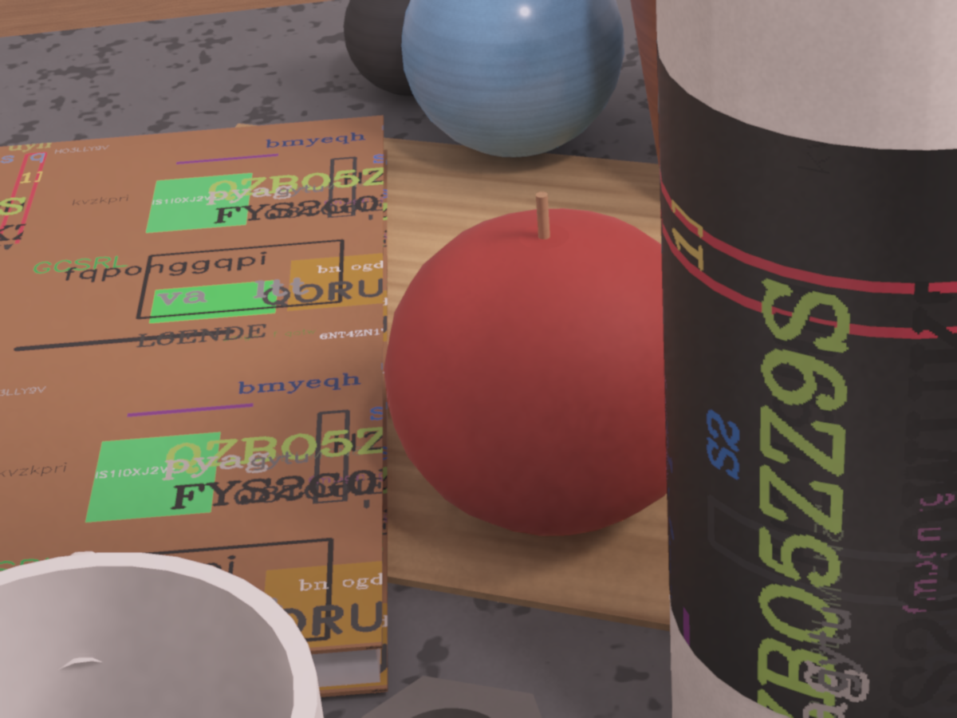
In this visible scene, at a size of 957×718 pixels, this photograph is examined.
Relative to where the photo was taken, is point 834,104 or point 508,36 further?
point 508,36

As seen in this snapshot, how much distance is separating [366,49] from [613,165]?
9.2 cm

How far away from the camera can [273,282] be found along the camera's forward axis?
0.519m

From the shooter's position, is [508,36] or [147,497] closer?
[147,497]

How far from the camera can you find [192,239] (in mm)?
541

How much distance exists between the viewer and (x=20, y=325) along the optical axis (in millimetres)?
510

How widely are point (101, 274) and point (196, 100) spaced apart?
13.7 cm

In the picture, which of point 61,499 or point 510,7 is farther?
point 510,7

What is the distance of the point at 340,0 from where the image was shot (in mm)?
713

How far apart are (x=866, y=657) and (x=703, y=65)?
10.3 centimetres

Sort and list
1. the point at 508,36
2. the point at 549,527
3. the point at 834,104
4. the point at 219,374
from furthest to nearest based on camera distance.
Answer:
1. the point at 508,36
2. the point at 219,374
3. the point at 549,527
4. the point at 834,104

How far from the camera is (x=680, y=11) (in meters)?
0.281

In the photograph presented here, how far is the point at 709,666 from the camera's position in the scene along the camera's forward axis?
34.3cm

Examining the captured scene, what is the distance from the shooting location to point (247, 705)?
0.281m

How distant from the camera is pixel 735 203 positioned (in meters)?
0.285

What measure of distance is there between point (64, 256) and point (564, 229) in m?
0.179

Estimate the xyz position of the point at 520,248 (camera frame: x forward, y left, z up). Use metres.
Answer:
(0.413, -0.009, 0.023)

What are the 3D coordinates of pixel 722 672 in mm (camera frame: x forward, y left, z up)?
(339, -43, -55)

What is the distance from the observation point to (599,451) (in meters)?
0.403

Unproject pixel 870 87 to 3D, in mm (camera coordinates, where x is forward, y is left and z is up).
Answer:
(263, -53, 37)

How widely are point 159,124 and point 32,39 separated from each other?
9.5 centimetres

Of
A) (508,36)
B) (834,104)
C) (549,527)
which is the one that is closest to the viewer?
(834,104)

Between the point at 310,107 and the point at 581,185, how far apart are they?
110 mm
